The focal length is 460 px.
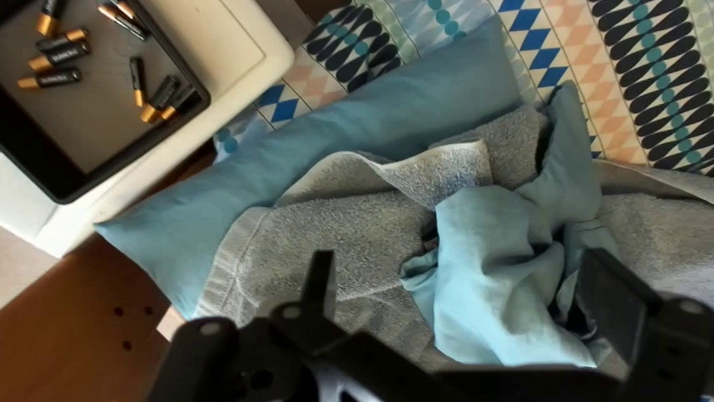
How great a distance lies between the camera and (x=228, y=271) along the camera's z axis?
0.436 meters

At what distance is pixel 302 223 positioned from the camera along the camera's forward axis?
0.411 m

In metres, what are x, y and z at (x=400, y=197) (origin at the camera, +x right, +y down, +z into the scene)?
(0.043, -0.003, 0.447)

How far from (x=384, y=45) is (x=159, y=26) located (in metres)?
0.224

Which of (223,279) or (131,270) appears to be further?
(131,270)

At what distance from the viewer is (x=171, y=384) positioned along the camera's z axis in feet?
0.296

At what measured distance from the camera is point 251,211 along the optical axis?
427 millimetres

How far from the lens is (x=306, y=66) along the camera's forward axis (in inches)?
19.54

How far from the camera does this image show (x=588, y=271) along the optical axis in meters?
0.150

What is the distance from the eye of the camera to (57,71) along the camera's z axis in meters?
0.441

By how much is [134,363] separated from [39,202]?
0.687 ft

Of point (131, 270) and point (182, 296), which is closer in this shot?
point (182, 296)

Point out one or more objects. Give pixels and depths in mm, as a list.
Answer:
- grey towel (346, 243): 427 mm
- blue pillowcase (495, 302): 380 mm

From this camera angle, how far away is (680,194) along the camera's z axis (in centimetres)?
57.3

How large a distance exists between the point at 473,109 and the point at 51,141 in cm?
42.8

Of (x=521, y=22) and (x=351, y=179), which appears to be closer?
(x=351, y=179)

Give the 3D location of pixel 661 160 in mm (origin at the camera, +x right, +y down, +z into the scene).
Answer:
(398, -53, 581)

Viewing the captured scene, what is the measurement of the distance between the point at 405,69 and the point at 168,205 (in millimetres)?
274
